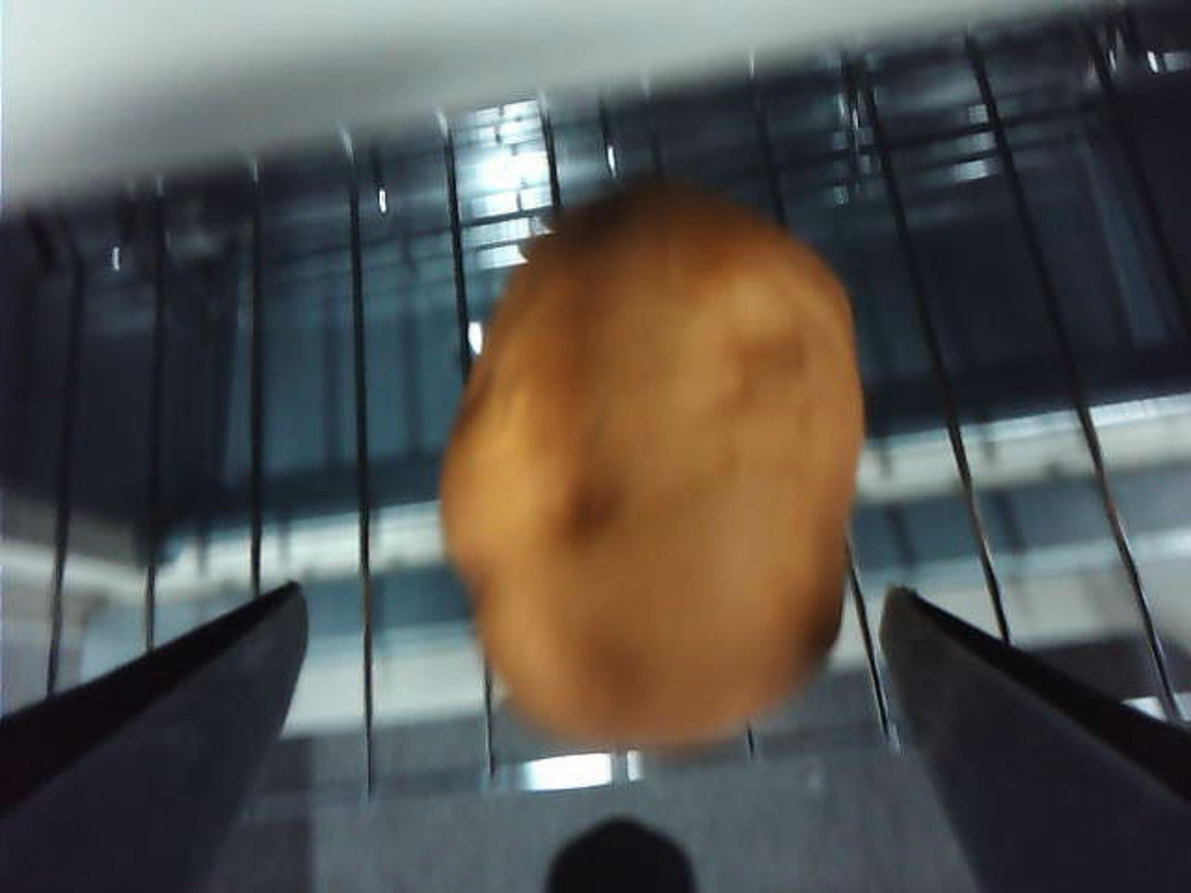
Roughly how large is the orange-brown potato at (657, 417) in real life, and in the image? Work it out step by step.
Physical size ≈ 8.1 cm
Edges: (616, 742), (686, 190)
Size in pixels = √((686 − 616)² + (742 − 190)²) = 556 px
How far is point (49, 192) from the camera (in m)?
0.194
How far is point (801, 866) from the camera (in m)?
0.213
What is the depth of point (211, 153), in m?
0.195
